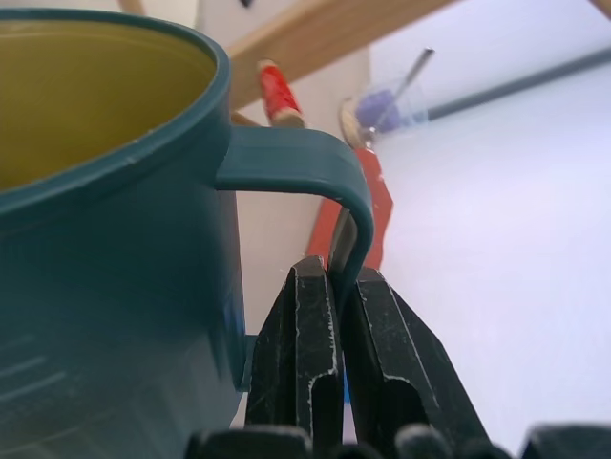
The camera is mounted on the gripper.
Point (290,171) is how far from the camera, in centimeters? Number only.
6.7
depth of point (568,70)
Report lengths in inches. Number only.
26.5
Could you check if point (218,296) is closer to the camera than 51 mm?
No
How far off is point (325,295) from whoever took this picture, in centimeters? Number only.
7.4
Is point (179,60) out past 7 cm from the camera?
Yes
